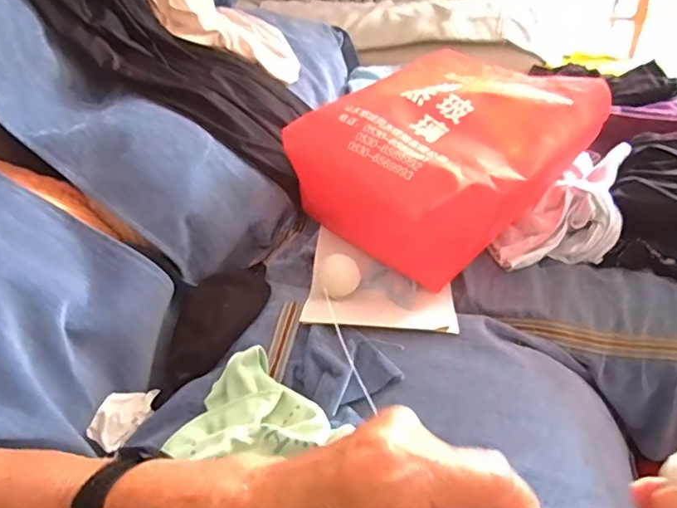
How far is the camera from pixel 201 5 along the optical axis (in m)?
1.05

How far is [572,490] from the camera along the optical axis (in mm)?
542

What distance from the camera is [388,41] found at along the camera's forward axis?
1.36 m

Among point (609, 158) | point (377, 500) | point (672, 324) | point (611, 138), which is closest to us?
point (377, 500)

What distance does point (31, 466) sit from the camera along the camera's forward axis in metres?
0.29

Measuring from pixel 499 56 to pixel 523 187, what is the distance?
724 millimetres

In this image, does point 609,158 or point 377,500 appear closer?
point 377,500

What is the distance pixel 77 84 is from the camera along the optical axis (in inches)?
32.87

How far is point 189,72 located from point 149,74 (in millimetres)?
59

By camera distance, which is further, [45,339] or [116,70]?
[116,70]

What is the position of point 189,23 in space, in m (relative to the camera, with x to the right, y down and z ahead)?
(-0.265, -0.413, 1.057)

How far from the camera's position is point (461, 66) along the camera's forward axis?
0.92 metres

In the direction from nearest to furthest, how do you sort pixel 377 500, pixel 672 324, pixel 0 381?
pixel 377 500 < pixel 0 381 < pixel 672 324

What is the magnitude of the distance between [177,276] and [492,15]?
1056mm

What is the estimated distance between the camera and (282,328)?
2.252 feet

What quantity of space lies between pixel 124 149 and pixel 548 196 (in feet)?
1.94

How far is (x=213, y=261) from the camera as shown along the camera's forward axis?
0.79 metres

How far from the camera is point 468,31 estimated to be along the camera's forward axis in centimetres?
132.0

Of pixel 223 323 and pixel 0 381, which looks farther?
pixel 223 323

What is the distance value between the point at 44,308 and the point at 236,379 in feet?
0.70

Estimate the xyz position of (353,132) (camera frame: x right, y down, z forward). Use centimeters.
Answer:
(2.2, -16.5, 77.3)

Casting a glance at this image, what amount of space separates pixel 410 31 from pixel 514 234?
0.74m

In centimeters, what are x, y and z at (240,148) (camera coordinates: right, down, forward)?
(-14.3, -15.4, 85.1)
